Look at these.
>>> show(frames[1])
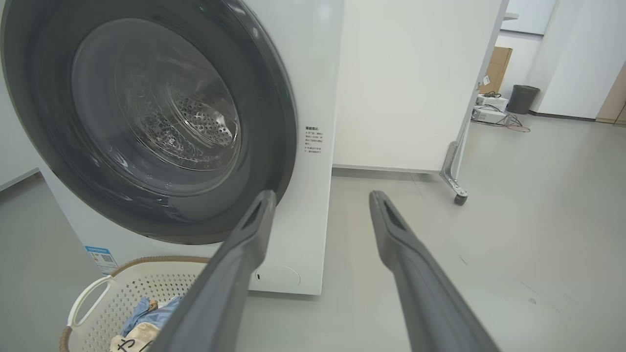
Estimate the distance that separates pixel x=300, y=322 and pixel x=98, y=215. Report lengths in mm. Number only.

515

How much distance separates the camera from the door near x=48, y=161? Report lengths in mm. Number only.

406

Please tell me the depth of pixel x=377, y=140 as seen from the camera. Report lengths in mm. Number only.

1079

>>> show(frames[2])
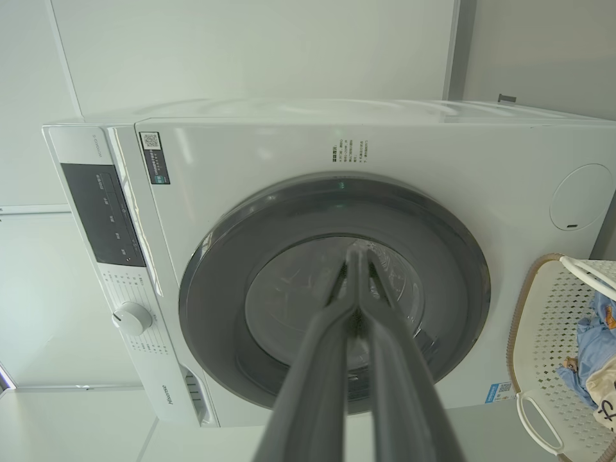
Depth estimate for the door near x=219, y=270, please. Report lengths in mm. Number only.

439

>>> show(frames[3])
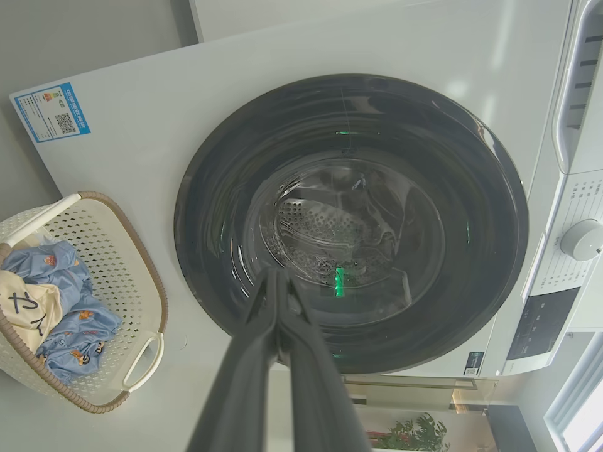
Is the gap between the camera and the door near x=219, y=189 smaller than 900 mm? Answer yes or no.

Yes.

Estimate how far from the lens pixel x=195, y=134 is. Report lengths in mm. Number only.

416

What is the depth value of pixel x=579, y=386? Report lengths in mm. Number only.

3067

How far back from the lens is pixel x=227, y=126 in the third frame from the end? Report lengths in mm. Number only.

419

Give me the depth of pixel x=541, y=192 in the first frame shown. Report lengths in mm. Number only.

1177

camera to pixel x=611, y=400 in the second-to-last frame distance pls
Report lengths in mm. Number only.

369

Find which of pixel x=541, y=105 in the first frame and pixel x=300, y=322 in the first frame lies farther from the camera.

pixel x=541, y=105 in the first frame

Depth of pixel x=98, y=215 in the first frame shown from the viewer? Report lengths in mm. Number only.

503

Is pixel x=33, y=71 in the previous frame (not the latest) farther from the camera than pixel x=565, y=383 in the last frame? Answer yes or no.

No.

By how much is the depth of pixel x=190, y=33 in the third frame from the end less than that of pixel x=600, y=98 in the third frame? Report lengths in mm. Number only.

59

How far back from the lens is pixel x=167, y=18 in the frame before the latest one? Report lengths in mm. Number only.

919

